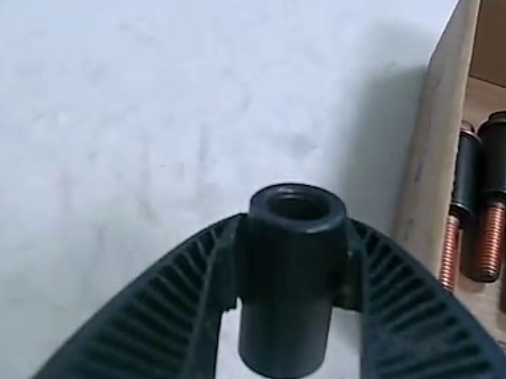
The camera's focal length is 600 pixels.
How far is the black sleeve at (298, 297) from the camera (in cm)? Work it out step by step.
Real size ≈ 4.3 cm
Edges: (298, 184), (298, 378)
Size in the image = 378 - 184 = 194 px
Distance = focal length * real size / size in the image = 600 * 4.3 / 194 = 13.3 cm
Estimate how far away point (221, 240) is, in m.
0.123
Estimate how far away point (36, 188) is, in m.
0.209
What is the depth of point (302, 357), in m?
0.133
